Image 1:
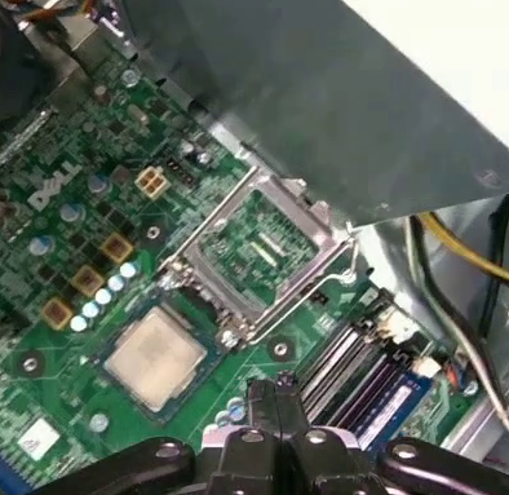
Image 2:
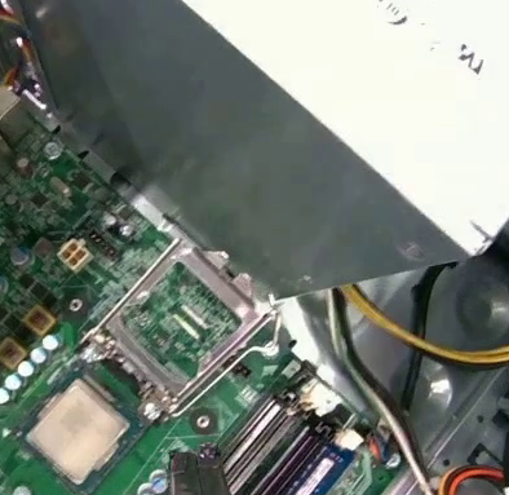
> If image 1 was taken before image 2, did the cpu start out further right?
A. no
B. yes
B
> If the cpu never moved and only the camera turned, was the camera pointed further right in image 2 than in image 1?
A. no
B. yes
B
